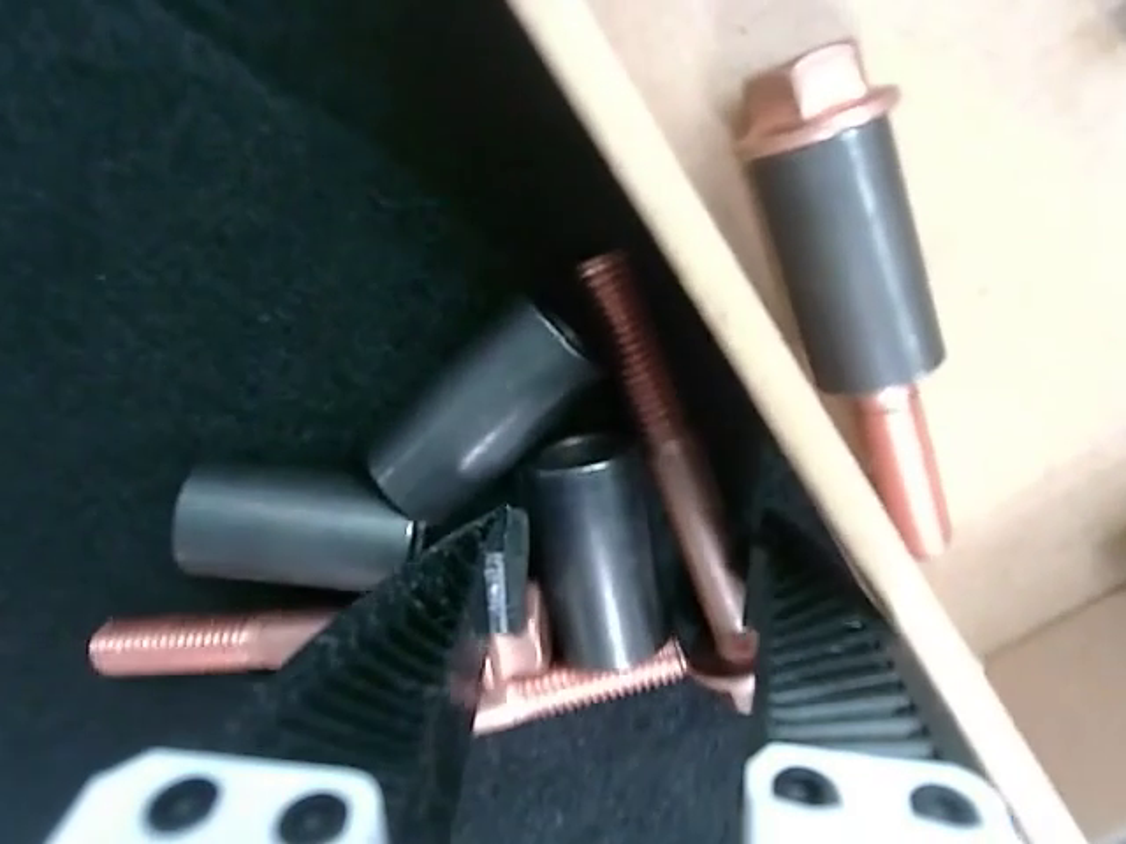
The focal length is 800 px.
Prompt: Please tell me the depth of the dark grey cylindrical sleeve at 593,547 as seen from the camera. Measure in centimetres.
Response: 12.8 cm

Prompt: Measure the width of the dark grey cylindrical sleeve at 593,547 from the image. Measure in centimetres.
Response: 2.0 cm

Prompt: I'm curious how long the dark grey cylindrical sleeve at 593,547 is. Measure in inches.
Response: 1.5 in

